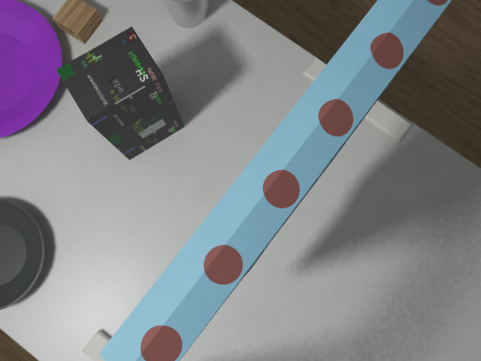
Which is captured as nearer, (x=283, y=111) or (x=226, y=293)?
(x=226, y=293)

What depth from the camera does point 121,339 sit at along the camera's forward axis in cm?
14.5

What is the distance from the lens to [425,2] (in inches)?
6.52

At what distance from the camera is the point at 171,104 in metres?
0.504

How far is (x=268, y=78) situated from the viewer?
611 mm

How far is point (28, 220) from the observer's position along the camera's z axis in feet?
1.823

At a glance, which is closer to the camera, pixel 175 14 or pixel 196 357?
pixel 196 357

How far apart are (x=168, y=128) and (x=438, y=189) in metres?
0.367

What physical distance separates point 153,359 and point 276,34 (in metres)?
0.556

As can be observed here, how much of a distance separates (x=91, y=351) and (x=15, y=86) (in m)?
0.369

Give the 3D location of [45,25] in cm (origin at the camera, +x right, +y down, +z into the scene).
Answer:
(-26.9, -21.4, 60.2)

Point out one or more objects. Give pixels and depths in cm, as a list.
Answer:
- box (123, 94): 42.8 cm

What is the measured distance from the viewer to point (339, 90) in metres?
0.158

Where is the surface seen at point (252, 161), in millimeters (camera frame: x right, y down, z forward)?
(4, -7, 157)

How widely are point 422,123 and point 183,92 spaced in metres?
0.981

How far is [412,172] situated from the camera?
58.6 cm

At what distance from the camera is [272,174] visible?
15.3 cm

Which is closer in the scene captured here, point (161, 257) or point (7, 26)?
point (161, 257)
